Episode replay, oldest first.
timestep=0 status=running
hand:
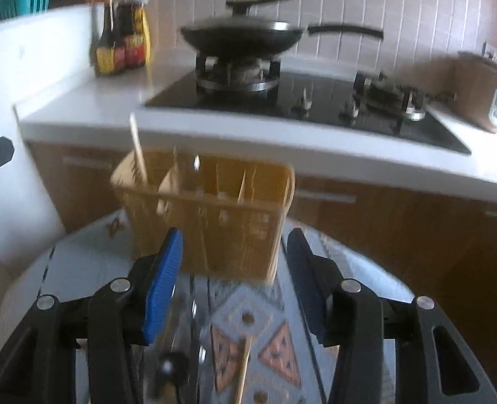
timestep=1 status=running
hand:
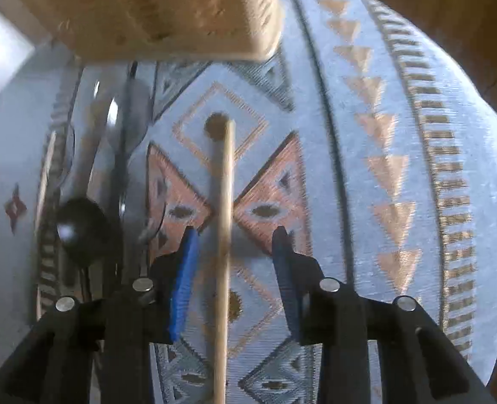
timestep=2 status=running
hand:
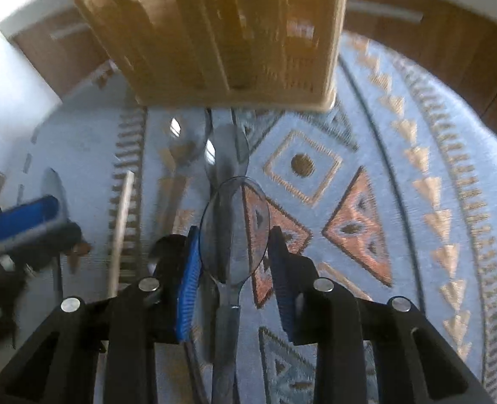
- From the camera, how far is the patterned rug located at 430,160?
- The depth is 0.174 m.
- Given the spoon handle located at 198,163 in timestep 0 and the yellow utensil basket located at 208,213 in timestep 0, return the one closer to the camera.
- It's the yellow utensil basket.
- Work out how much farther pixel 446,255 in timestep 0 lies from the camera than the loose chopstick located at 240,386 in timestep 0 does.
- That's about 0.301 m.
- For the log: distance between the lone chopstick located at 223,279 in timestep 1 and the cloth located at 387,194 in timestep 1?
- Roughly 0.096 m in a straight line.
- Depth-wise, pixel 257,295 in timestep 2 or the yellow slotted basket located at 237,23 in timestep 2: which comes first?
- The nearer one is the yellow slotted basket located at 237,23 in timestep 2.
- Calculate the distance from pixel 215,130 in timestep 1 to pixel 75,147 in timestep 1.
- Around 0.105 m.
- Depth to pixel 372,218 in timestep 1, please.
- The camera is 0.125 m from pixel 372,218 in timestep 1.
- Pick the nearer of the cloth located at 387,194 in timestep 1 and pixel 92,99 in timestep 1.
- The cloth located at 387,194 in timestep 1 is closer to the camera.
